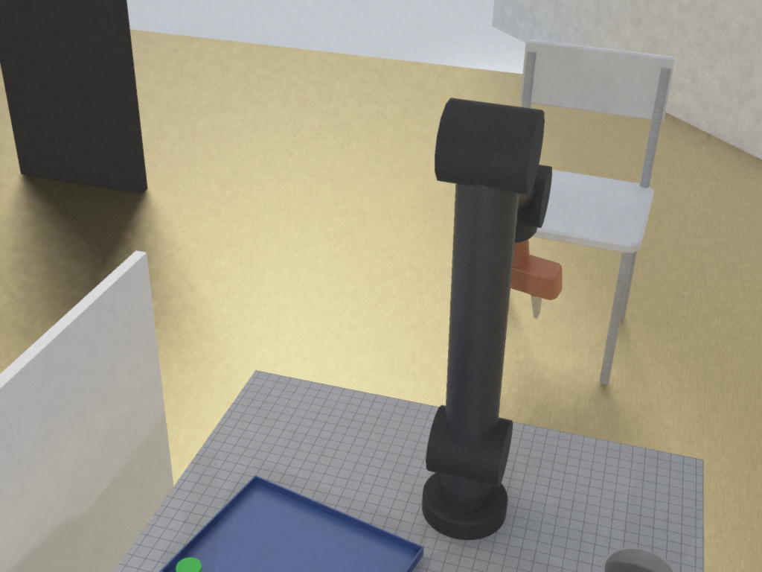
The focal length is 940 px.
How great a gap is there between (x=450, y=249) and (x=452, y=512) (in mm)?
2156

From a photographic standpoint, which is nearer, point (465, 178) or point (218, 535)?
point (465, 178)

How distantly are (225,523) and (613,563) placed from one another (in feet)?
1.731

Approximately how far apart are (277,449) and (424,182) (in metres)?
2.556

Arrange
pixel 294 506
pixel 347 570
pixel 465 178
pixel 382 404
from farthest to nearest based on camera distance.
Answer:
pixel 382 404, pixel 294 506, pixel 347 570, pixel 465 178

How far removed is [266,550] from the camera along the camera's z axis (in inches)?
50.19

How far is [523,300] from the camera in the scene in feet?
10.206

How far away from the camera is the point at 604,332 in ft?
9.700

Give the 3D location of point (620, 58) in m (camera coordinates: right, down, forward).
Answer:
(0.675, -0.641, 2.653)

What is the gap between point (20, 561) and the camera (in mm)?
1376

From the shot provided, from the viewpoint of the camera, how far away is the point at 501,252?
41.87 inches

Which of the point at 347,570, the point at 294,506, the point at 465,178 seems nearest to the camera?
the point at 465,178

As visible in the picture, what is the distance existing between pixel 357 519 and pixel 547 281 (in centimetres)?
46.4

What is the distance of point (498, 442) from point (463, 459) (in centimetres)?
5.2

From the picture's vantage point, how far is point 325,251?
3368 mm

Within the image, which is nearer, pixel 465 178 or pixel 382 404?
pixel 465 178

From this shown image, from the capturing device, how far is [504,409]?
2.609 metres

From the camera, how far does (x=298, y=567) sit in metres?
1.249

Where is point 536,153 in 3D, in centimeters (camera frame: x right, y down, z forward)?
(16.6, -14.2, 100.9)

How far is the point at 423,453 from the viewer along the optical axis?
145.7cm

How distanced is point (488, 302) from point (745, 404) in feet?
5.993

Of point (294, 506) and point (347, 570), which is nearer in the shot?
point (347, 570)

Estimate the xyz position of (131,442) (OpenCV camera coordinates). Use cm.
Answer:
(-43.9, 27.6, 165.4)
